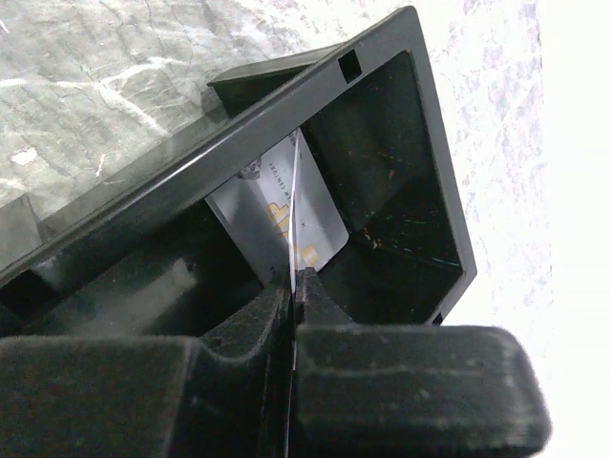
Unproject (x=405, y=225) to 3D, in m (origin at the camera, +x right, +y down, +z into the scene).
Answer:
(0.043, 0.000, 0.176)

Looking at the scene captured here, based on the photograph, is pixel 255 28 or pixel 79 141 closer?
pixel 79 141

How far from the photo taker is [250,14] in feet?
0.530

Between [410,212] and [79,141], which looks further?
[410,212]

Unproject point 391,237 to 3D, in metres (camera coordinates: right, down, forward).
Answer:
(0.040, 0.005, 0.188)

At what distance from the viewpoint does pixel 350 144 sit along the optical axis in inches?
6.47

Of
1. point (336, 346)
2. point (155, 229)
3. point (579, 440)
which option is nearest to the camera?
point (336, 346)

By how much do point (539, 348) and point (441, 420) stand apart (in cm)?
59.8

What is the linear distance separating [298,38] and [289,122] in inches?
4.24

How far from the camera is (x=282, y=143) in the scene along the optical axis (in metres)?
0.172

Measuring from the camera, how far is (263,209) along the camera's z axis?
175 mm

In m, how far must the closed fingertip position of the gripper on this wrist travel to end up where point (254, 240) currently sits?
0.038

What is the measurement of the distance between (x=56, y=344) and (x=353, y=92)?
0.131 metres

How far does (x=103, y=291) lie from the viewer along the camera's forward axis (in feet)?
0.478

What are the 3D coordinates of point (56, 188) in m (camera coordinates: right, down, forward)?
(-0.090, -0.013, 0.131)

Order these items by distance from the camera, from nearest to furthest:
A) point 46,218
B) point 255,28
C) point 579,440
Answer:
point 46,218 < point 255,28 < point 579,440

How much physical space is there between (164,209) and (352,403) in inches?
2.38

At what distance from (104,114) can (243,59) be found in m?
0.063

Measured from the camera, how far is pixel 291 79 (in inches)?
3.80

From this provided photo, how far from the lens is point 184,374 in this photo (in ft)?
0.103

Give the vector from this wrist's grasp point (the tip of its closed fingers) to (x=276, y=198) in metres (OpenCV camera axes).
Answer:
(-0.014, -0.030, 0.028)

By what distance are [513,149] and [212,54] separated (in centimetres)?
29.2

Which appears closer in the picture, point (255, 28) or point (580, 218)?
point (255, 28)

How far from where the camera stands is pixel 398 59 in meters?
0.119

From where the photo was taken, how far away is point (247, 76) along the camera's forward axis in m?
0.125

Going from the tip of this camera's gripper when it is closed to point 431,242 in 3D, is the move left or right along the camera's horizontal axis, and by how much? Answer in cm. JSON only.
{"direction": "right", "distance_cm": 5.7}

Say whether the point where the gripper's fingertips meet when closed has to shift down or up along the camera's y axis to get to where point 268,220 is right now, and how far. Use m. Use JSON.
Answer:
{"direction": "up", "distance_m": 0.019}
